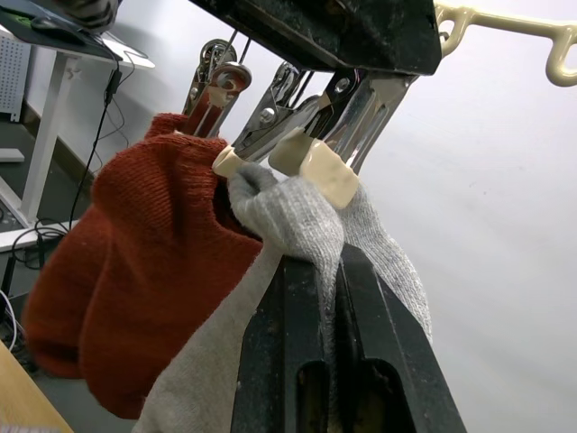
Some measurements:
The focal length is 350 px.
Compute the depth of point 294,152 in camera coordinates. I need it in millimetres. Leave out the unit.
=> 101
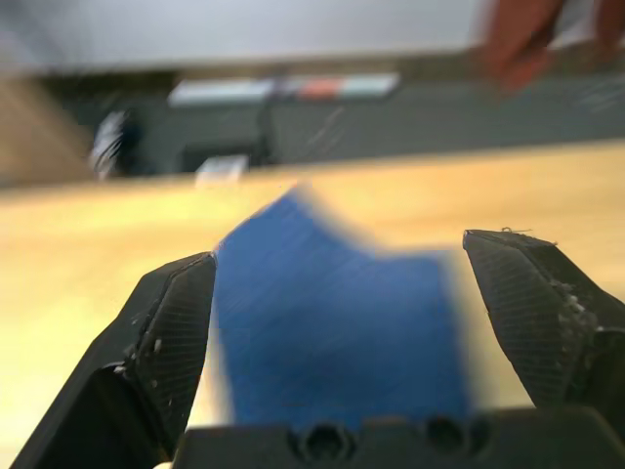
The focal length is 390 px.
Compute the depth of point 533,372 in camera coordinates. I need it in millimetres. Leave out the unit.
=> 73
